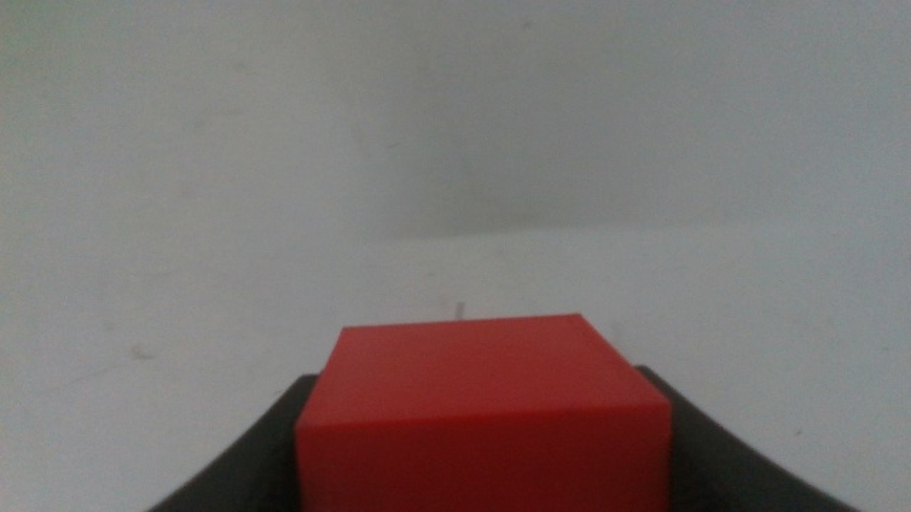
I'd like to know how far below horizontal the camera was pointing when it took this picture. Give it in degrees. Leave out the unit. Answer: 81
